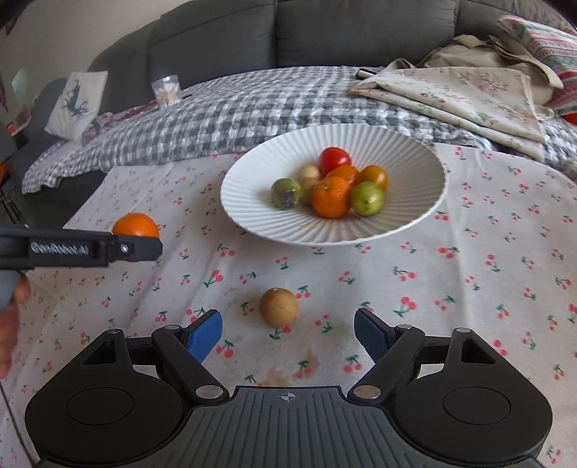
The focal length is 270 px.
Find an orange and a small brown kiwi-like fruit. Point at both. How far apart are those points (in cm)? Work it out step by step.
Orange: pixel (329, 197), depth: about 22.4 cm
Small brown kiwi-like fruit: pixel (279, 304), depth: about 17.6 cm
Offset across the image: about 9.0 cm
Depth offset = 22.4 - 17.6 = 4.8 cm
Total distance = sqrt(offset across the image^2 + depth offset^2) = sqrt(9.0^2 + 4.8^2) = 10.2 cm
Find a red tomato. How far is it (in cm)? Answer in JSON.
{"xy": [333, 156], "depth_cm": 27.0}
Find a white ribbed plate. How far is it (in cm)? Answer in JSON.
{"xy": [417, 181], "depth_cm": 22.6}
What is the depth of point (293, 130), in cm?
35.8
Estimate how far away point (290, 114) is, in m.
0.367
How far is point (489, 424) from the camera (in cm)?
3.6
